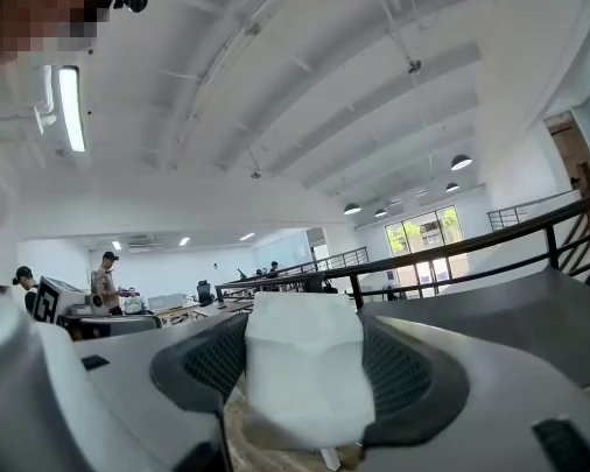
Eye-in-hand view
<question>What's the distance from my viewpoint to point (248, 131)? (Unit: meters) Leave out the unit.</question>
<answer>3.12</answer>
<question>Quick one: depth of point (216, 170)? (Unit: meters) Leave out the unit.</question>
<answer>4.00</answer>
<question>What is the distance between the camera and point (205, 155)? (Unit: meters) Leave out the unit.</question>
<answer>3.47</answer>
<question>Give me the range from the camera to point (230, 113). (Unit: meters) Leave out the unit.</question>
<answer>2.61</answer>
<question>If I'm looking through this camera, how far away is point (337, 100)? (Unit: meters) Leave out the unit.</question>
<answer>2.83</answer>
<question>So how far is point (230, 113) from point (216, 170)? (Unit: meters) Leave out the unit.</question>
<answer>1.68</answer>
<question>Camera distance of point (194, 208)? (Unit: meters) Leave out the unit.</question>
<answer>3.57</answer>
